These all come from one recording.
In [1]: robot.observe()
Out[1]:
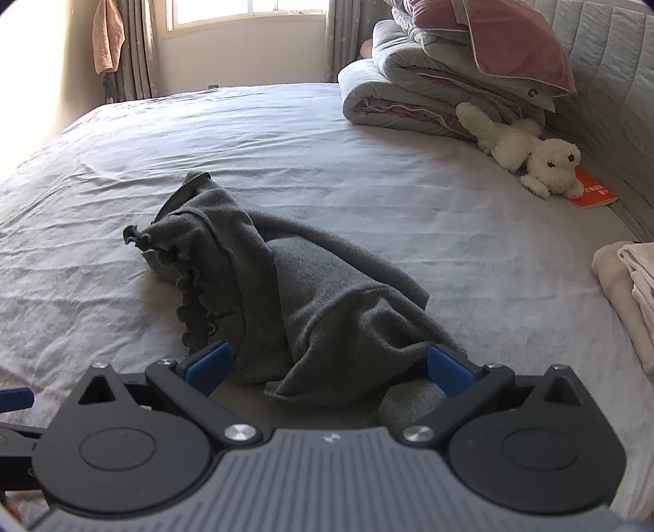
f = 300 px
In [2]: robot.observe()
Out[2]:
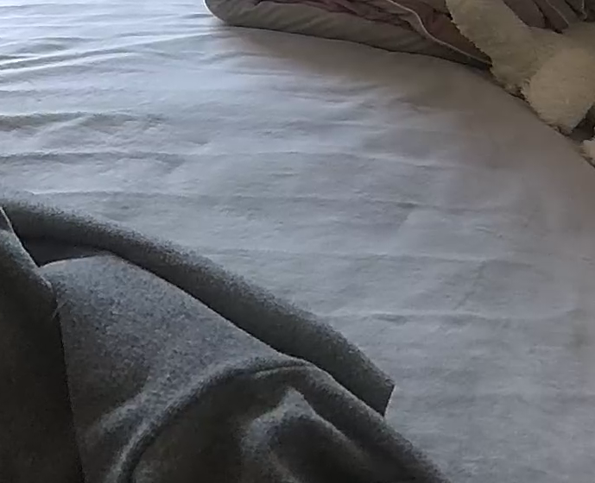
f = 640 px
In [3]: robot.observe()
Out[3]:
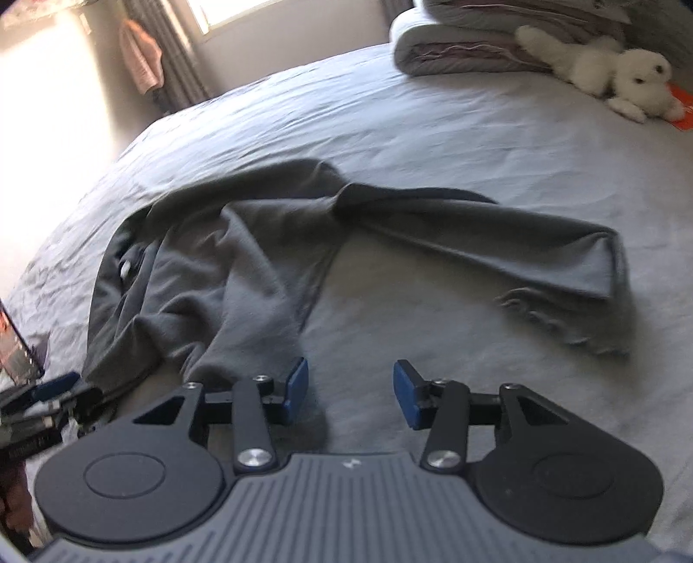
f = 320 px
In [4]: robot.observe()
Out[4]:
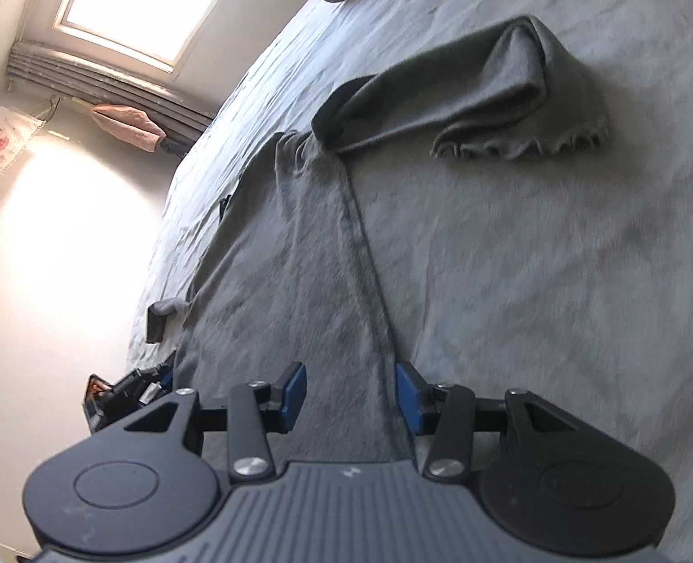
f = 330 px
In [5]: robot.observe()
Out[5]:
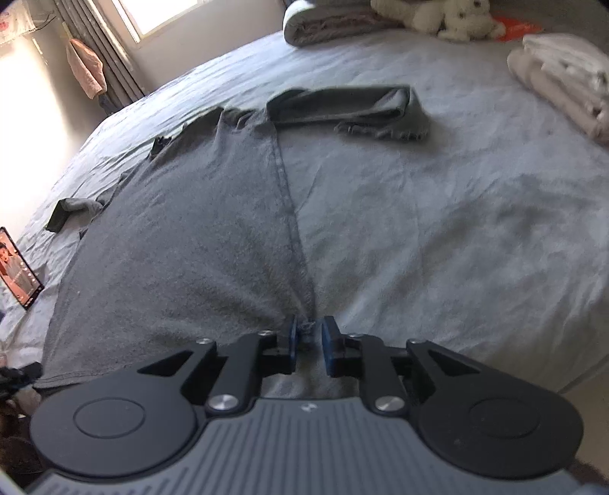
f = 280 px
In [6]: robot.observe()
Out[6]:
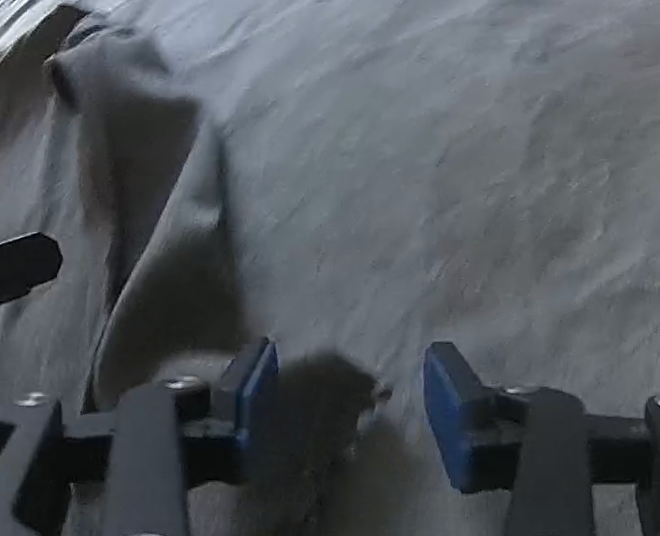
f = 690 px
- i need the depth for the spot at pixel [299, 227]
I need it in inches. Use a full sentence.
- Measured from the camera, the spot at pixel [299, 227] is 8.5 inches away.
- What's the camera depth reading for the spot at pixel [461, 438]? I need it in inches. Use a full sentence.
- The distance between the lens and the spot at pixel [461, 438] is 3.7 inches.
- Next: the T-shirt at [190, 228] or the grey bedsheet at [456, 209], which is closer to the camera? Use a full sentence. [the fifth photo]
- Of the T-shirt at [190, 228] and the grey bedsheet at [456, 209], the shallower in depth is the grey bedsheet.
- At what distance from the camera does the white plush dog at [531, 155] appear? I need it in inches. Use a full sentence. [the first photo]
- The image puts the white plush dog at [531, 155] at a depth of 19.8 inches.
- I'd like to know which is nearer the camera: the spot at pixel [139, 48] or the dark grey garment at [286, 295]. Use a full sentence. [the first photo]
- Measured from the camera, the closer of the spot at pixel [139, 48] and the dark grey garment at [286, 295] is the dark grey garment at [286, 295].
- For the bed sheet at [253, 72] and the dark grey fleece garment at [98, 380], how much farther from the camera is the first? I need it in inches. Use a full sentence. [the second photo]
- The bed sheet at [253, 72] sits deeper in the scene than the dark grey fleece garment at [98, 380], by 16.2 inches.
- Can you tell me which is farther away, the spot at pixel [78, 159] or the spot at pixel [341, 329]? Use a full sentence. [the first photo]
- Out of the spot at pixel [78, 159] and the spot at pixel [341, 329], the one further from the camera is the spot at pixel [78, 159].
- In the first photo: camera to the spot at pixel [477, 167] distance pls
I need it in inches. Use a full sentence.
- Seen from the camera, the spot at pixel [477, 167] lies at a depth of 21.0 inches.
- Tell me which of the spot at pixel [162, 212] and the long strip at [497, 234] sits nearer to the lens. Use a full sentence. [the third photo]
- Out of the spot at pixel [162, 212] and the long strip at [497, 234], closest to the camera is the long strip at [497, 234].
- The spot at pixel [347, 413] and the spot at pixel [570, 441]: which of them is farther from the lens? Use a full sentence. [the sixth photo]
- Measured from the camera, the farther of the spot at pixel [347, 413] and the spot at pixel [570, 441] is the spot at pixel [347, 413].
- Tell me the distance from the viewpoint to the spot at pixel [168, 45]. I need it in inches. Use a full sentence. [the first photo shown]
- The camera sees the spot at pixel [168, 45] at a depth of 66.5 inches.
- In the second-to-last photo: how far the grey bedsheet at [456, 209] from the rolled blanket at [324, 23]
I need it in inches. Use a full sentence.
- From the grey bedsheet at [456, 209] to the rolled blanket at [324, 23] it is 30.6 inches.
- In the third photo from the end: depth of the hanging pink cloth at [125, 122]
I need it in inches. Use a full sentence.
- The hanging pink cloth at [125, 122] sits 77.0 inches from the camera.
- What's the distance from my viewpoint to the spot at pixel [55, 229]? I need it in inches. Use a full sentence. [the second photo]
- The camera is separated from the spot at pixel [55, 229] by 10.0 inches.
